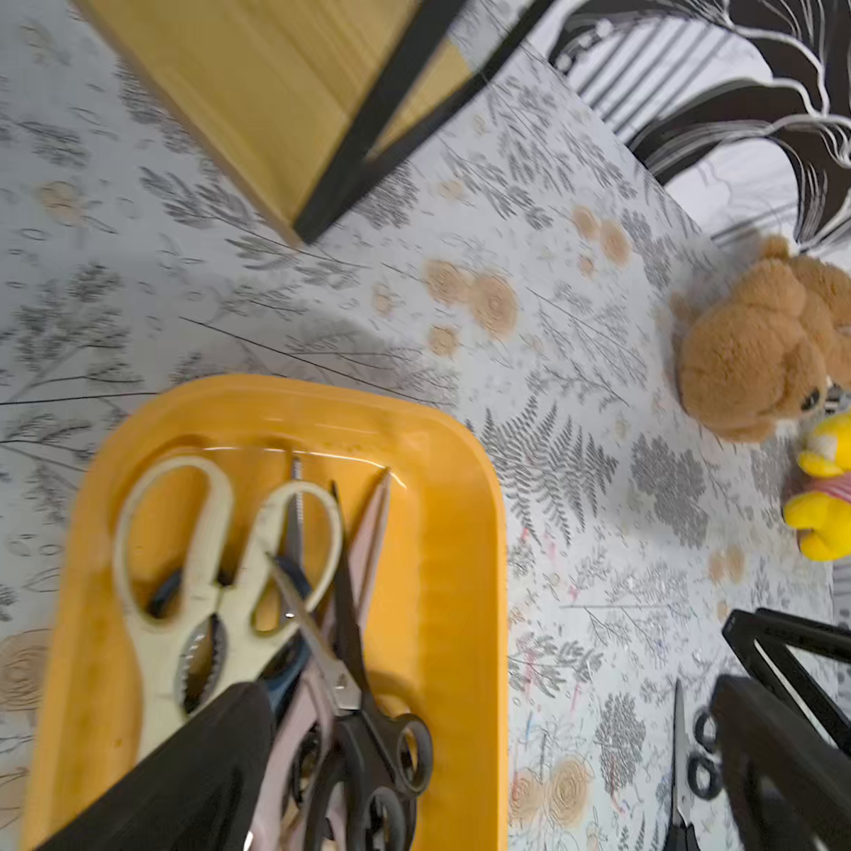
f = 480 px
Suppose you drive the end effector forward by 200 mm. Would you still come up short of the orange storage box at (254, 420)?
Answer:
No
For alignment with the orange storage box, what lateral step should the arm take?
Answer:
98 mm to the left
